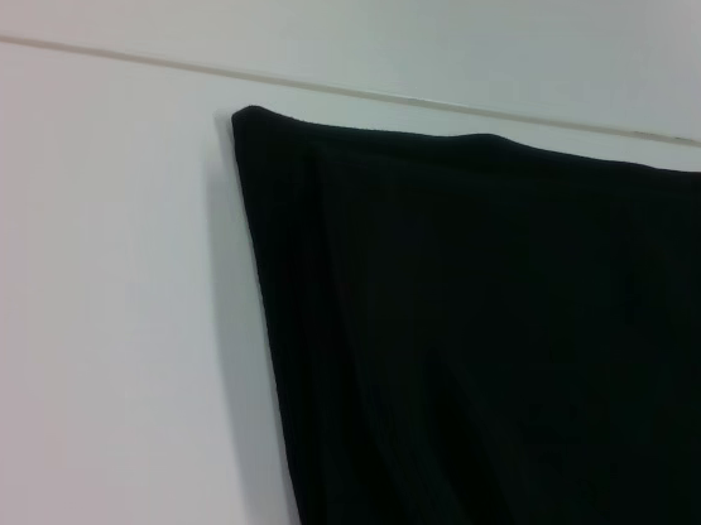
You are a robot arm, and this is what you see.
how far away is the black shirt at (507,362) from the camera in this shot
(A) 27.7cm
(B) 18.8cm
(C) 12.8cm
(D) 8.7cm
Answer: (A) 27.7cm
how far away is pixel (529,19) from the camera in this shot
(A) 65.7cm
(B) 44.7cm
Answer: (B) 44.7cm
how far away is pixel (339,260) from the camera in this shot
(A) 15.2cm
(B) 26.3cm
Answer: (B) 26.3cm
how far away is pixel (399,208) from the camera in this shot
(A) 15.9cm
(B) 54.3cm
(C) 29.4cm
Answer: (C) 29.4cm
